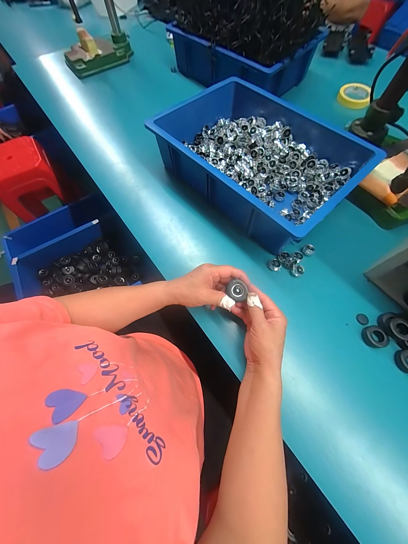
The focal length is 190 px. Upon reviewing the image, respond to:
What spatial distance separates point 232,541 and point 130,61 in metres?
1.461

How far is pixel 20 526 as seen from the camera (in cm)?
11.1

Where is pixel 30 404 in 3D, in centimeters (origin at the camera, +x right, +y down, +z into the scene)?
(-14.0, 10.7, 15.6)

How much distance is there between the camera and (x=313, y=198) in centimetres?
46.7

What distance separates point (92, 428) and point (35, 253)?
709 millimetres

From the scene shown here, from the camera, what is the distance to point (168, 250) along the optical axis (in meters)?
0.435

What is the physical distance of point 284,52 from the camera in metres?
0.579

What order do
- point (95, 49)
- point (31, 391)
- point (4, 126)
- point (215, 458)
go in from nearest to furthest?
point (31, 391)
point (215, 458)
point (95, 49)
point (4, 126)

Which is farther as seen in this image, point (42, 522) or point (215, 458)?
point (215, 458)

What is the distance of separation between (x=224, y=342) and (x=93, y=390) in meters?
0.227

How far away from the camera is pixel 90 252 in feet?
2.344

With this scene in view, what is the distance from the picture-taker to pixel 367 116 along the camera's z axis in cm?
51.2

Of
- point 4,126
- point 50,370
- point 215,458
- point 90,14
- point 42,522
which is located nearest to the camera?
point 42,522

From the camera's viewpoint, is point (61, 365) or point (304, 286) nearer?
point (61, 365)

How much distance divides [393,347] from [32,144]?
5.845 feet

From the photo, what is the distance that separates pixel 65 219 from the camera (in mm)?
1162

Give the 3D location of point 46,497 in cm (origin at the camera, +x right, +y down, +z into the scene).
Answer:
(-10.2, 14.5, 12.5)

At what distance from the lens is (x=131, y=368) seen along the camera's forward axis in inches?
10.18

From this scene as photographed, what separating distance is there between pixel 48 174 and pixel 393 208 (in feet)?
5.011

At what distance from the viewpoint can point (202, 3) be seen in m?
0.654

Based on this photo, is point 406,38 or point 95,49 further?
point 95,49

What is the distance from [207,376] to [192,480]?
0.306 meters

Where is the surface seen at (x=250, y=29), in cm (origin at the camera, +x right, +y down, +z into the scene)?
(14.5, -74.7, 59.5)
